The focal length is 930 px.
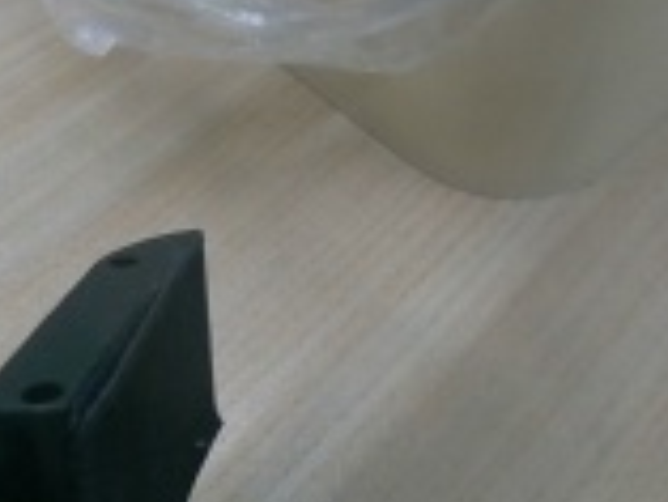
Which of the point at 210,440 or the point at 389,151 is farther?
the point at 389,151

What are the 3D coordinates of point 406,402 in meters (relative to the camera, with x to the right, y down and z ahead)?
(0.011, 0.022, 0.133)

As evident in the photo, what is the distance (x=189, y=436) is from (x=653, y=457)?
7.2 cm

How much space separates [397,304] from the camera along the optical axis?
0.140 metres

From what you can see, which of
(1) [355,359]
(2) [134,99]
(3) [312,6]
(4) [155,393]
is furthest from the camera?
(2) [134,99]

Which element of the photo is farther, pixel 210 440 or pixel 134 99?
pixel 134 99

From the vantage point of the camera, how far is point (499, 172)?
0.143 metres

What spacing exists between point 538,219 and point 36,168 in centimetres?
8.0

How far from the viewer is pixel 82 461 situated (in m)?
0.069

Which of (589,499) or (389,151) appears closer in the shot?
(589,499)

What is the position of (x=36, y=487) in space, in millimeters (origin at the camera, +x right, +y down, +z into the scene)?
(-22, 17, 70)

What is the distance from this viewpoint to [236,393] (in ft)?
0.434

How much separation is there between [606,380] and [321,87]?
0.067 m

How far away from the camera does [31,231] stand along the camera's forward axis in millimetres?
143

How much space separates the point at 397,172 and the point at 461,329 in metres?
0.030

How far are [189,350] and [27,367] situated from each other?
0.021 m

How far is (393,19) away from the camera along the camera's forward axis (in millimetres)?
110

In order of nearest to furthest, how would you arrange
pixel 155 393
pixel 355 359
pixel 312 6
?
pixel 155 393, pixel 312 6, pixel 355 359

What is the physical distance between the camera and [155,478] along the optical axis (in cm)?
8.4

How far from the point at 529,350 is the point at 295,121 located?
55 mm

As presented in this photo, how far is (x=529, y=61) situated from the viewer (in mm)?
116

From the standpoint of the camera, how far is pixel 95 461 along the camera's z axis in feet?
0.232

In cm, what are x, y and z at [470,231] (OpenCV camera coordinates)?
(2.2, -0.3, 14.7)
